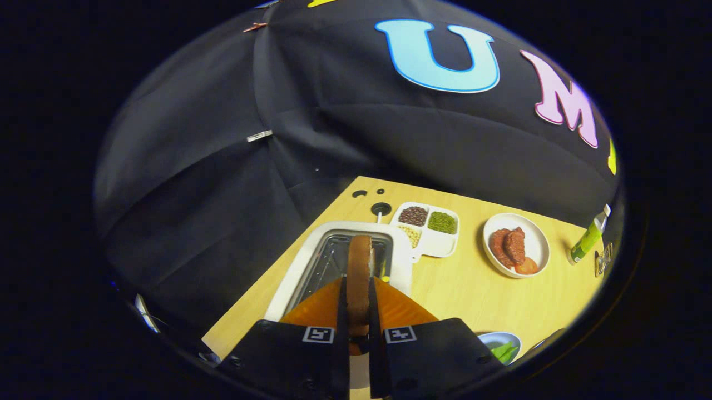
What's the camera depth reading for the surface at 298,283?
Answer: about 156 mm
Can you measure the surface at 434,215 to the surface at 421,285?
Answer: about 200 mm
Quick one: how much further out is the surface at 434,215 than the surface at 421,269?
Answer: about 94 mm
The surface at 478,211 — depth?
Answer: about 433 mm
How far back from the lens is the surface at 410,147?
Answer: about 513 mm
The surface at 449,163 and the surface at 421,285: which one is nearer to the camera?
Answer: the surface at 421,285
